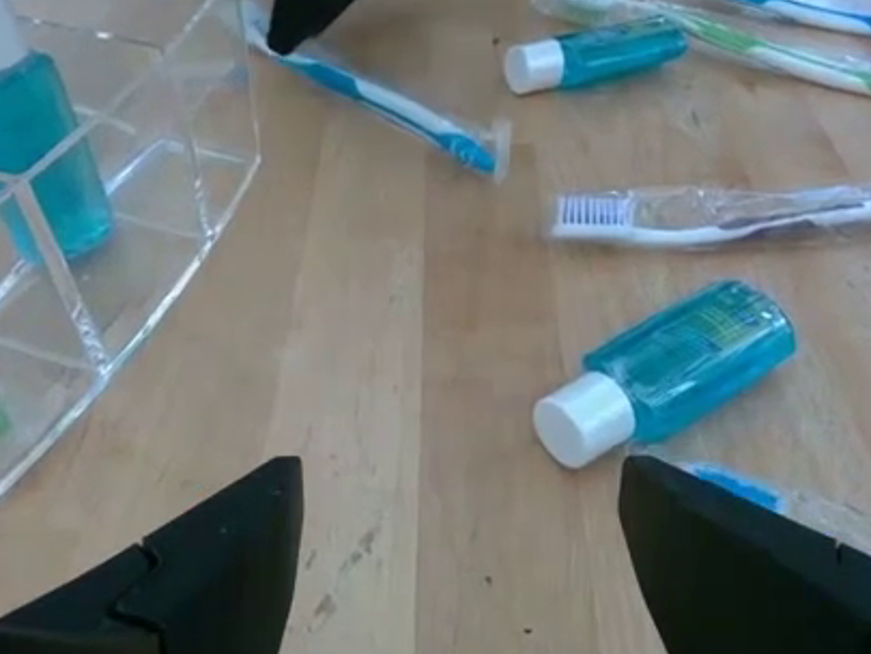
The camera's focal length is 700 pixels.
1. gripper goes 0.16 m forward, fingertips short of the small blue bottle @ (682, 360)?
No
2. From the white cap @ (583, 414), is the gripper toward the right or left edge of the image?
left
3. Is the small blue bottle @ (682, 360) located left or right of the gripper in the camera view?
right
